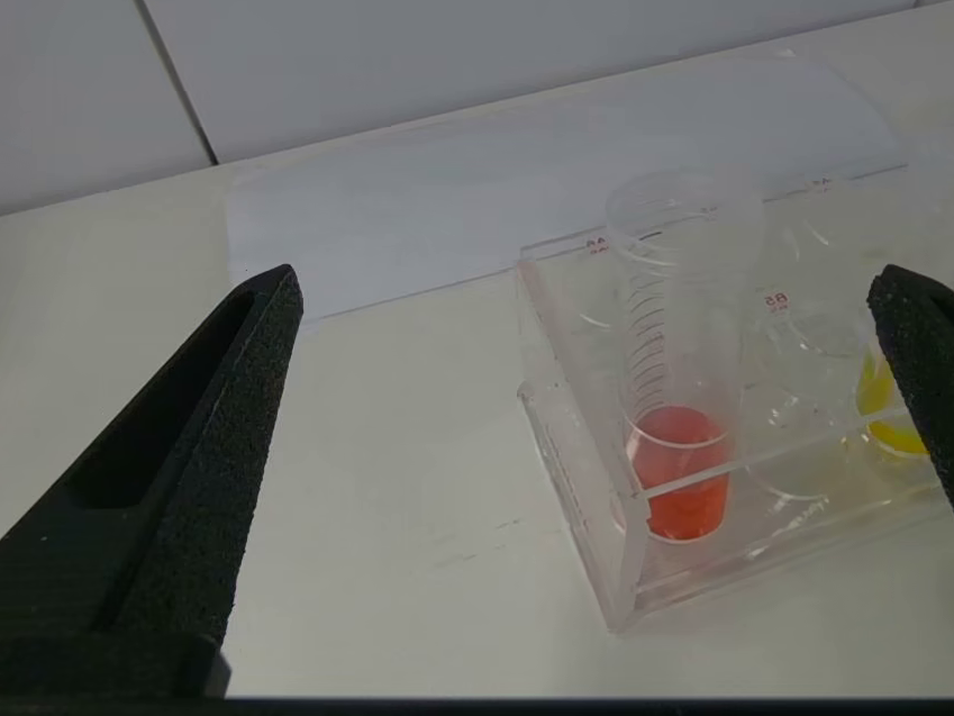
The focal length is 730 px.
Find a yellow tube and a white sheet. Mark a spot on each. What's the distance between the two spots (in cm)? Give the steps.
Yellow tube: pixel (881, 418), depth ≈ 20.2 cm
White sheet: pixel (535, 182), depth ≈ 33.5 cm
Gap in the image plane ≈ 13.1 cm
Depth gap = 33.5 − 20.2 = 13.3 cm
Distance = √(gap in the image plane² + depth gap²) = √(13.1² + 13.3²) = 18.7 cm
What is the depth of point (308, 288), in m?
0.301
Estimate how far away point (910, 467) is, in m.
0.233
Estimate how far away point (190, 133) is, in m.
0.343
